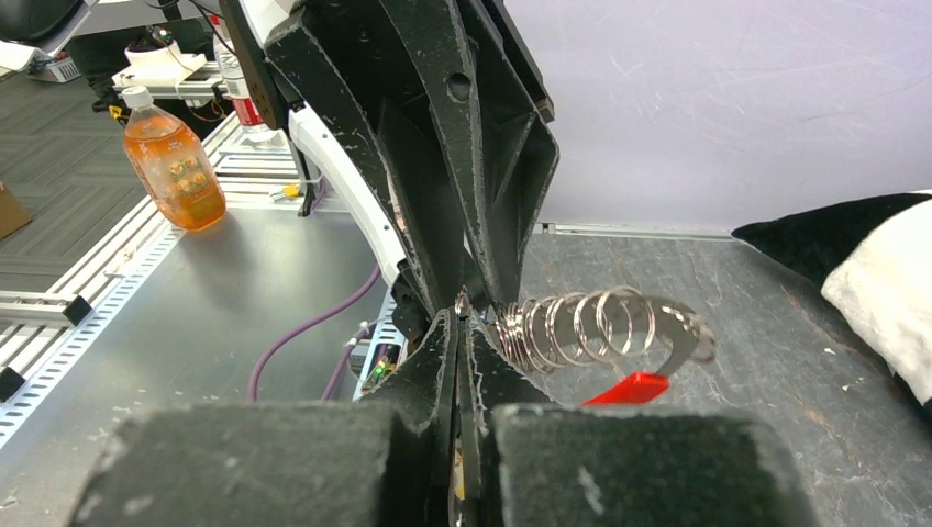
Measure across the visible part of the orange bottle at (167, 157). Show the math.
Actual size: about 9.0 cm
Opposite edges: (138, 174), (199, 140)
Apparent size = sqrt((199 - 138)^2 + (174 - 140)^2) = 70 px
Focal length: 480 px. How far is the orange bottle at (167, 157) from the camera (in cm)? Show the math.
Distance = focal length * actual size / apparent size = 480 * 9.0 / 70 = 61.7 cm
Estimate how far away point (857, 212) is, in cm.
50.4
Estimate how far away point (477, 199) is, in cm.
16.0
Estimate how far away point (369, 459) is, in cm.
3.1
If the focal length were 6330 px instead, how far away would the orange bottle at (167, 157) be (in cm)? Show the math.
Distance = focal length * actual size / apparent size = 6330 * 9.0 / 70 = 813.9 cm
